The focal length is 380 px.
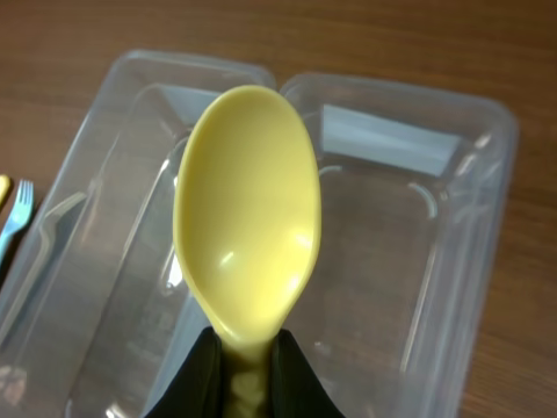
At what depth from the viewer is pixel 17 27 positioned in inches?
18.13

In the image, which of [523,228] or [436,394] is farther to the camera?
[523,228]

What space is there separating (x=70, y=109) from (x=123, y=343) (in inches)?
10.35

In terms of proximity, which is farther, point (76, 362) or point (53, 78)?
point (53, 78)

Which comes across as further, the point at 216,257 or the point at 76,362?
the point at 76,362

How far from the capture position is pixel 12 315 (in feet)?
1.098

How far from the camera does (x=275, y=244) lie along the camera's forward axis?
0.314ft

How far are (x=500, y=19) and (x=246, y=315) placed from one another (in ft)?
1.223

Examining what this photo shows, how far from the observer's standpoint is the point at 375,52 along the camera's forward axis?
0.351 m

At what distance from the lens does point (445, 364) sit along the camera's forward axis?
267 millimetres

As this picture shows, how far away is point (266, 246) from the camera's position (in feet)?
0.314

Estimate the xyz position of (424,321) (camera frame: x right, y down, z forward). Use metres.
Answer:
(0.103, 0.080, 0.277)

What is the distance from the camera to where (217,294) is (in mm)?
88

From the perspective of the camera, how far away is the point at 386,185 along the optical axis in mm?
311

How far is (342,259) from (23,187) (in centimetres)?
33.5

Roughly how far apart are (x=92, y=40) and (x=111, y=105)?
8.41 inches

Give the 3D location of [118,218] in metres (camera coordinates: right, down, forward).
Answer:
(-0.152, 0.009, 0.345)
